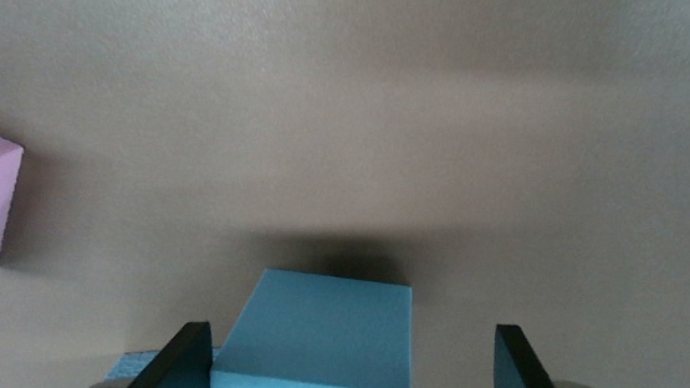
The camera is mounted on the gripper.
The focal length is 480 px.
is the pink block at (1, 154) left of the jaws
Options: No | Yes
-> Yes
is the light blue block at (311, 372) left of the jaws
Options: Yes | No
-> Yes
How much approach distance remains between the fingertips and the pink block at (1, 154)?
-> 0.016 metres
